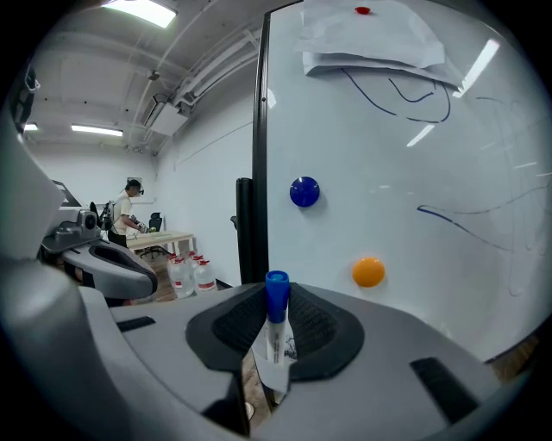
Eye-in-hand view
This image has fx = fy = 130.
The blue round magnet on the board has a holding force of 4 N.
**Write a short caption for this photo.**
A robot's-eye view of a workspace beside a whiteboard with round magnets.

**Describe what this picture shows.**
A gripper holds a blue-capped marker near a whiteboard with blue and orange magnets and some marker strokes, while a person stands by a table in the background near some large plastic bottles.

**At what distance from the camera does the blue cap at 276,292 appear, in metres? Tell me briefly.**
Somewhere near 0.095 m.

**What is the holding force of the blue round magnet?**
The blue round magnet has a holding force of 4 N.

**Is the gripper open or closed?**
The gripper is closed around a marker.

